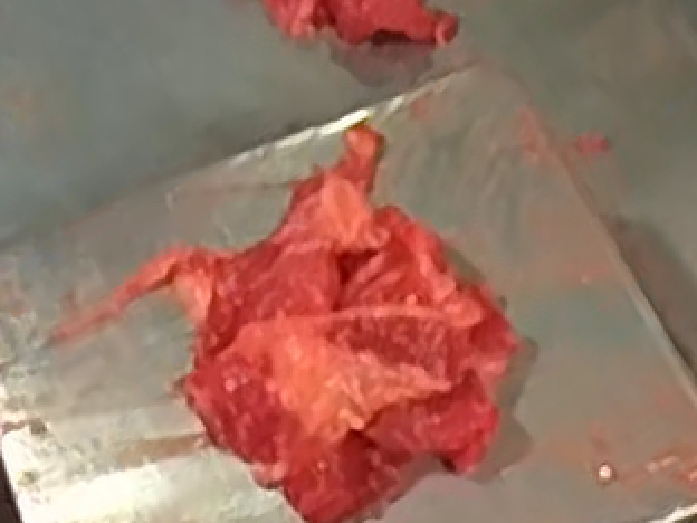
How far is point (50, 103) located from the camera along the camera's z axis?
2.317ft

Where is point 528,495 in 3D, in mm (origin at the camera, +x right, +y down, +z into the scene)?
(59, 77, 479)

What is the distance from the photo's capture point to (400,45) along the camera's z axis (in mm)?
703

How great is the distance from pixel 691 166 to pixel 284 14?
20.9 cm

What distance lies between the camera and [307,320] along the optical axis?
0.469m

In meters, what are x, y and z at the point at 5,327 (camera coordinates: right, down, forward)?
(-0.119, 0.023, 0.509)

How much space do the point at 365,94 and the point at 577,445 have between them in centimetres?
24.7

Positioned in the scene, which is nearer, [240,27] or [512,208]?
[512,208]

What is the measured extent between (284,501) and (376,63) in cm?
28.8

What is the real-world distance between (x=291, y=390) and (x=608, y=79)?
30.3 cm

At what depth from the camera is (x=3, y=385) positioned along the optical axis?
0.498 meters

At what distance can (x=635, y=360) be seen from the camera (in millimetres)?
504

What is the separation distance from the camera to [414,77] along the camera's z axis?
2.284ft

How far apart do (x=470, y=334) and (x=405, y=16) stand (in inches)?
10.63

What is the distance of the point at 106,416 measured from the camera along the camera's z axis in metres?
0.491

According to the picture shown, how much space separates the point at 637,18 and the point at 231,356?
330mm

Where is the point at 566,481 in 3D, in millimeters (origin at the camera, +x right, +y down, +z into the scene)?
(72, 72, 479)

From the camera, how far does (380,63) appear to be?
2.297 ft

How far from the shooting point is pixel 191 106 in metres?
0.699
